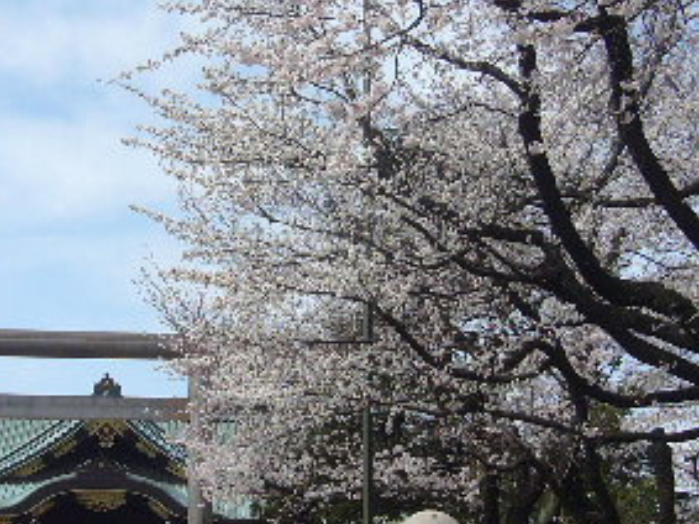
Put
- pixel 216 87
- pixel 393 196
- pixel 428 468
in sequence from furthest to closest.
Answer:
pixel 428 468, pixel 216 87, pixel 393 196

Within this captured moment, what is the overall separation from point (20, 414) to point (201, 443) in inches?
171

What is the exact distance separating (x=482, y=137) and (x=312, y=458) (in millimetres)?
8287

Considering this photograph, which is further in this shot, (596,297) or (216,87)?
(216,87)

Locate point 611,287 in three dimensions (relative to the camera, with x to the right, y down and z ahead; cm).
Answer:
(182, 18, 917)

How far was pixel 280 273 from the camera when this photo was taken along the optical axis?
618 inches

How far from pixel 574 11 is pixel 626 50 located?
0.60 meters

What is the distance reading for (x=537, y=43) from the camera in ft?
27.1

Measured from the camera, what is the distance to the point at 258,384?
17255 millimetres

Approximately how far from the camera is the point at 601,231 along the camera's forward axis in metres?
14.4

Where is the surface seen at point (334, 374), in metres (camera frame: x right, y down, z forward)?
(-0.19, 1.43, 16.48)

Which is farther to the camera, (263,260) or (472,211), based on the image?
(263,260)

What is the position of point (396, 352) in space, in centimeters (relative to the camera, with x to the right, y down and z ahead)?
(57, 110, 1580)

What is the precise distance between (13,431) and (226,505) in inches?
298

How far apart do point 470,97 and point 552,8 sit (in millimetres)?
5090

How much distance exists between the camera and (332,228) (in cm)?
1473

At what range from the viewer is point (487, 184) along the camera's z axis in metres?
13.1

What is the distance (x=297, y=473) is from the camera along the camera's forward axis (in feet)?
67.3

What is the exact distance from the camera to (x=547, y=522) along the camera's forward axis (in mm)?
17964

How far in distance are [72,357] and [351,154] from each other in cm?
1004

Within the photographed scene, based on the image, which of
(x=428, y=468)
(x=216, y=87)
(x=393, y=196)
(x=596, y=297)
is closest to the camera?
(x=596, y=297)

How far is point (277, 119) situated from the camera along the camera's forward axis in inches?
557

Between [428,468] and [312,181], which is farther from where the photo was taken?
[428,468]
